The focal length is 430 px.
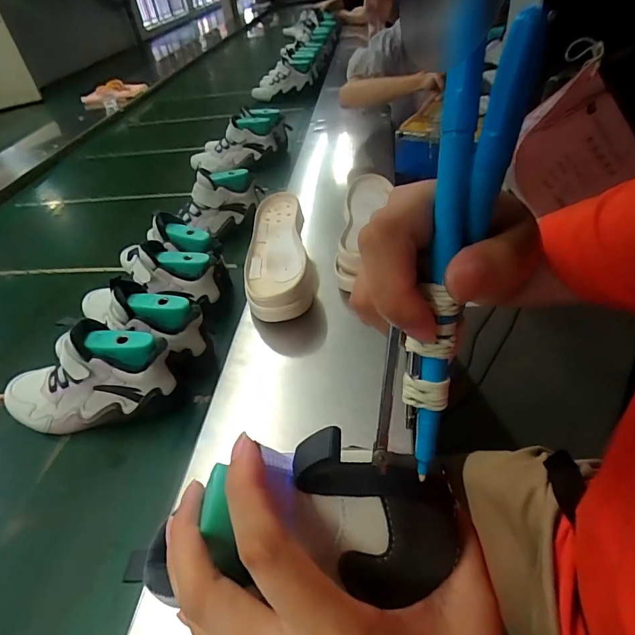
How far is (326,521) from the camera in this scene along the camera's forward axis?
173 mm

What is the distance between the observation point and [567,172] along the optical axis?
1.541ft

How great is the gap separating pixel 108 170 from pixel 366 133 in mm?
713

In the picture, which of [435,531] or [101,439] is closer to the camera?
[435,531]

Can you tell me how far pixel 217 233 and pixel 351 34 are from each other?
1.71m

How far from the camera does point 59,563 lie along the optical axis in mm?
416

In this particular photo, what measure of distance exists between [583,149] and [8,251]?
3.660 feet

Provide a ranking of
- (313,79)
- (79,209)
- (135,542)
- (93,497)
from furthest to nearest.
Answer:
(313,79) > (79,209) > (93,497) > (135,542)

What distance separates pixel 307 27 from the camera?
1.99m

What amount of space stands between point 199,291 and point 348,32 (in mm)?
1926

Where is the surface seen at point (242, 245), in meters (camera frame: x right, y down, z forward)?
(-0.145, -0.139, 0.837)

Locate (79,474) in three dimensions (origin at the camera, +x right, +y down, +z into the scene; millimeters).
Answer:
(-271, 179, 490)

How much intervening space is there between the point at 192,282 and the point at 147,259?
0.224ft

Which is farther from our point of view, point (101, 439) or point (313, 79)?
point (313, 79)

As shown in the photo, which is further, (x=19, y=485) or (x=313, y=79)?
(x=313, y=79)

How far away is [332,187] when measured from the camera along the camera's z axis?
2.42 m

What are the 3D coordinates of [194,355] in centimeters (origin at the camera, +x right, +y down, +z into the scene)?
(-16.1, 5.0, 56.2)

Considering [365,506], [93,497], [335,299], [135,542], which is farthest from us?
[335,299]

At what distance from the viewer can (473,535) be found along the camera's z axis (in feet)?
0.61

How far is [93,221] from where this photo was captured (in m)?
1.06

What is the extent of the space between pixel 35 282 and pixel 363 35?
2.00 meters

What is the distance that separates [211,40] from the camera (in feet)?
7.49

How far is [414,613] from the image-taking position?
0.16 meters
